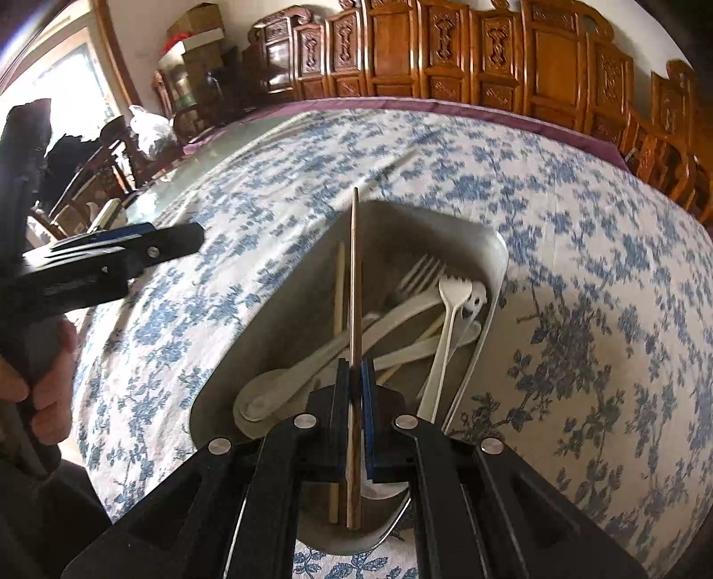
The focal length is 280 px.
Determine whether the surface at x=437, y=417 or the surface at x=341, y=287 is closer to the camera.
Closer: the surface at x=437, y=417

i need the depth for the surface at x=310, y=156
Close to 40.2cm.

Depth of the surface at x=289, y=209 from the viewer?
Its depth is about 31.2cm.

How far does the camera sit from the surface at x=228, y=119?
It's roughly 125.7cm from the lens.

Determine the distance from the surface at x=228, y=119 to the surface at x=143, y=190.
Roughly 104.8cm.

Tell which is farther away: the surface at x=143, y=190 or the surface at x=139, y=424.
The surface at x=143, y=190.

distance from the surface at x=289, y=209 to the surface at x=310, y=156?
About 15.5cm.

